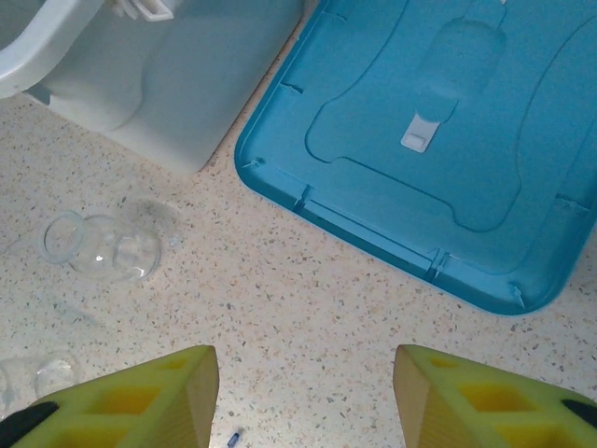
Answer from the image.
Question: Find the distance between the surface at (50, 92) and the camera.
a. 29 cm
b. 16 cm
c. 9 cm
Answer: b. 16 cm

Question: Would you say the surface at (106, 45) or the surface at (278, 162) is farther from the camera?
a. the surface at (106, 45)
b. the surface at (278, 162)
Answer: b. the surface at (278, 162)

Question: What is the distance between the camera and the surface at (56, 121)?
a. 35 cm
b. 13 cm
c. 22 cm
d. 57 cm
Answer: a. 35 cm

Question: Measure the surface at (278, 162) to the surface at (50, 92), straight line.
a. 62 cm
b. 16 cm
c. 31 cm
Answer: b. 16 cm

